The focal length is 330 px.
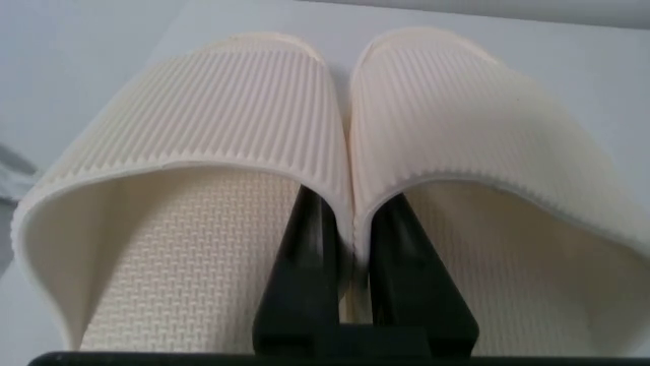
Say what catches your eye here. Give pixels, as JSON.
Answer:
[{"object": "cream slippers", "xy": [193, 142]}]

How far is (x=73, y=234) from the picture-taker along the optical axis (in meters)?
0.16

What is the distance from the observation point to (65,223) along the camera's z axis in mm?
153
